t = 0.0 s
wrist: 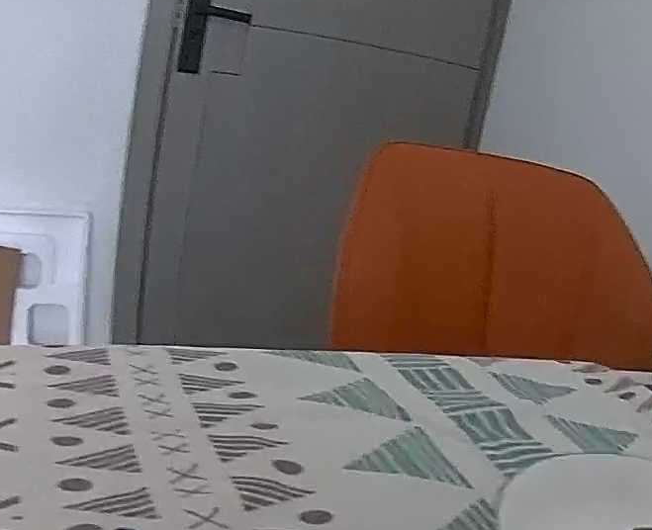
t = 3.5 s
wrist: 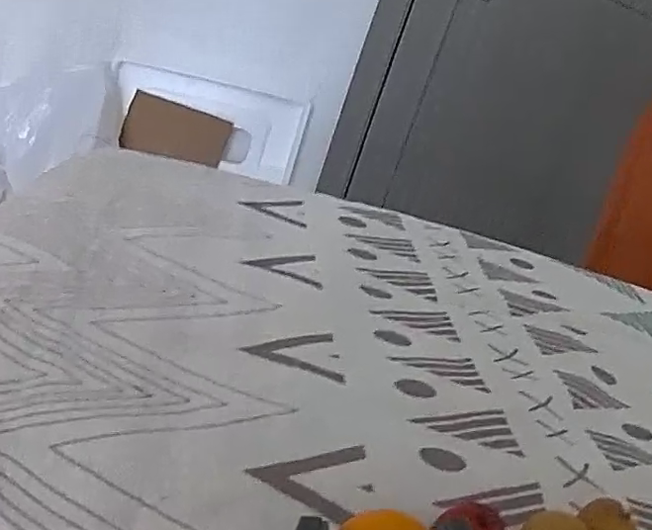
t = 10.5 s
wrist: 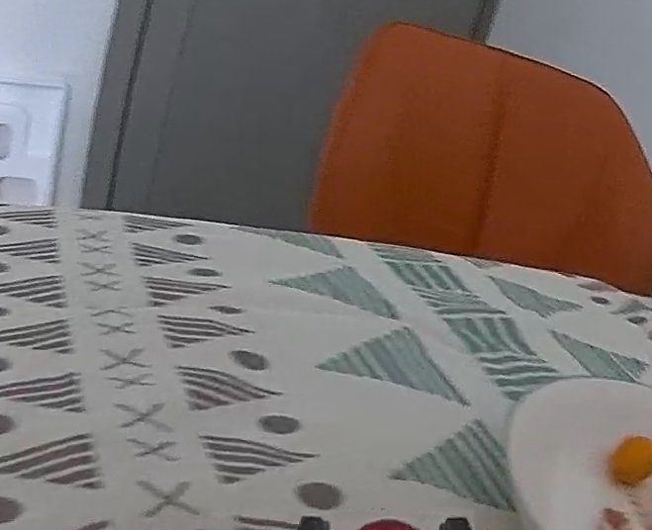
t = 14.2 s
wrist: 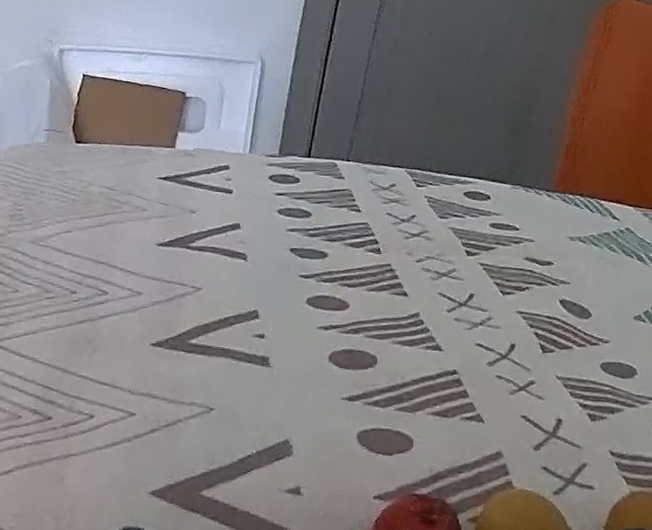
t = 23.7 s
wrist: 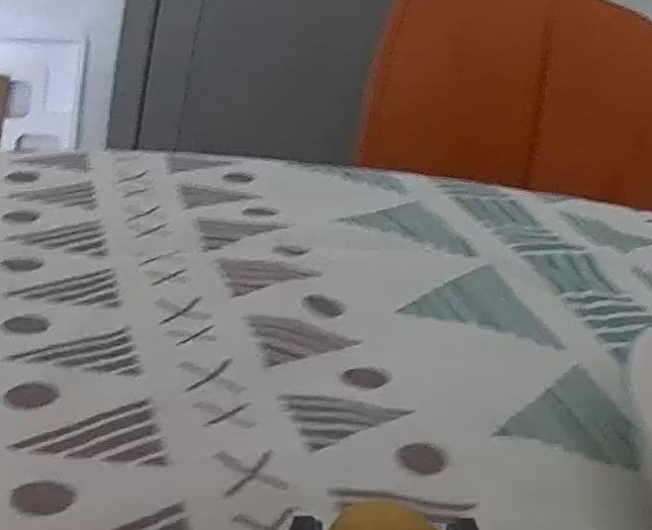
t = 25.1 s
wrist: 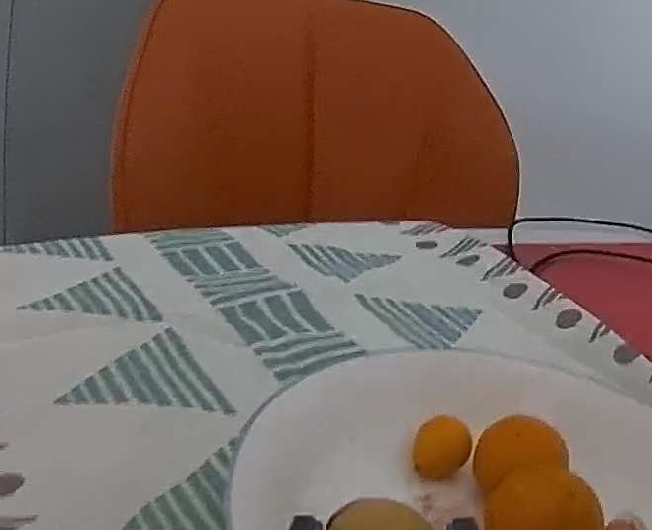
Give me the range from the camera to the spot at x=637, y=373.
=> 38 cm.
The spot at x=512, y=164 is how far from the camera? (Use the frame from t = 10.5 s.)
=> 86 cm.
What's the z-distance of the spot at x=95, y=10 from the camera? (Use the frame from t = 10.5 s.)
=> 149 cm.
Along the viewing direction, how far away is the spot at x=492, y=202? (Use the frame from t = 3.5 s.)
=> 178 cm.
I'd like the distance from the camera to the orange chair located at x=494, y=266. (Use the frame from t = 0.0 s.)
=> 94 cm.
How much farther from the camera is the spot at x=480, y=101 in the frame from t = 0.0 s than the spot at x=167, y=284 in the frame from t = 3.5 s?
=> 155 cm.
